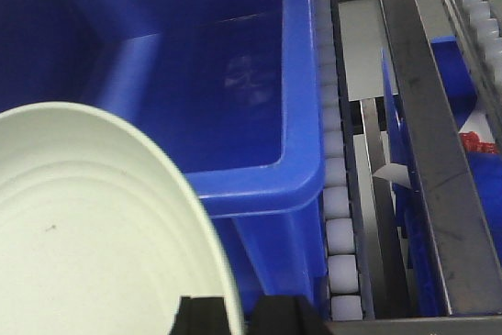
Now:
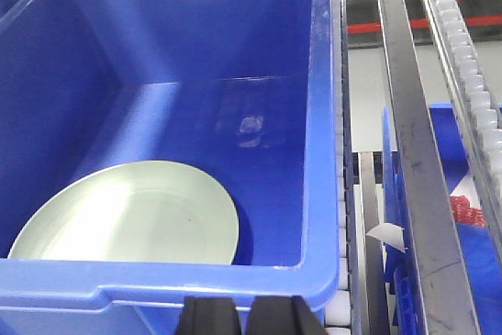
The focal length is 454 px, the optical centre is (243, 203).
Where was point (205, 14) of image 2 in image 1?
out of view
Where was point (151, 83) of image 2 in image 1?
[131, 38]
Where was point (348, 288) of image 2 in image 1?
[350, 215]
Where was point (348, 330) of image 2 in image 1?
[352, 256]
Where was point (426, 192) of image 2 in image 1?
[425, 106]
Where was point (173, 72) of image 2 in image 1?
[153, 23]
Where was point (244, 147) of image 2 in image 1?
[230, 87]
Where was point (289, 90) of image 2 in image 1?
[275, 25]
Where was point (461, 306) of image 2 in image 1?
[469, 215]
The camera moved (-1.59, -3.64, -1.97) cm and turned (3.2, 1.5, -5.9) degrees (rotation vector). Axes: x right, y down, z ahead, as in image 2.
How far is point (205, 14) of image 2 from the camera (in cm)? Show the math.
Same point in image 1: out of view, so can't triangulate
Estimated depth ≈ 59.5 cm
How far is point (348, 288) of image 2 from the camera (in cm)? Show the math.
Same point in image 1: (350, 215)
Lens distortion: small
Corrected for the turn = (350, 215) rotated by (-3.2, -1.5, 5.9) degrees = (335, 251)
Parallax in y = 251 − 288 = -37 px
Pixels from centre = 251 − 203 = 48 px
Depth = (focal length × move down − pixels from centre × move ahead) / parallax = (454 × (-3.64) − 48 × (-1.97)) / (-37) = (-1652.56 − (-94.56)) / (-37) = -1558 / (-37) = 42.1 cm
